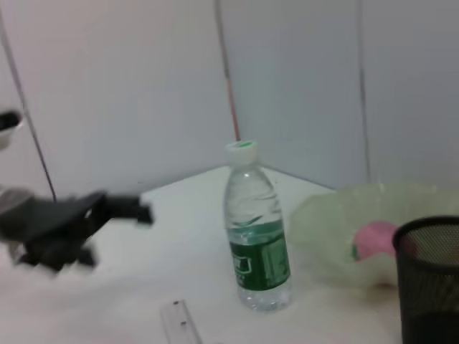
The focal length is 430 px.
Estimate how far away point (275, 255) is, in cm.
43.5
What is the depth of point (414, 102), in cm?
54.1
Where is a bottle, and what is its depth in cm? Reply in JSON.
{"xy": [254, 223], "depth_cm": 42.4}
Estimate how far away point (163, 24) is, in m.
0.862
